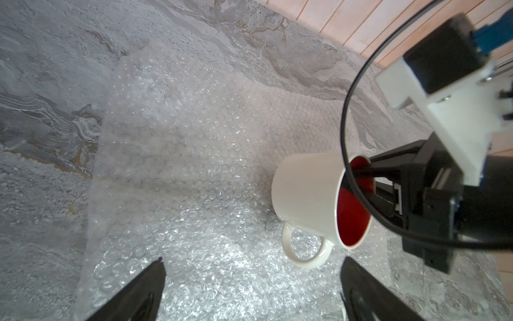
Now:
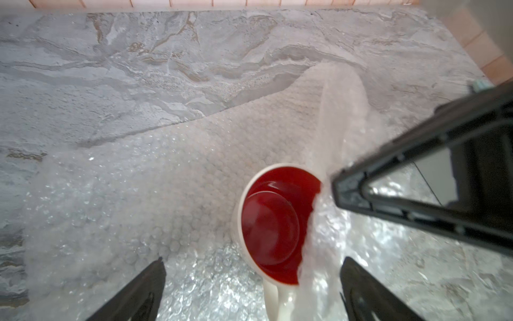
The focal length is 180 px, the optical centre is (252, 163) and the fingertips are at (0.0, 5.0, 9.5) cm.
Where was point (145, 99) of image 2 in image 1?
[240, 69]
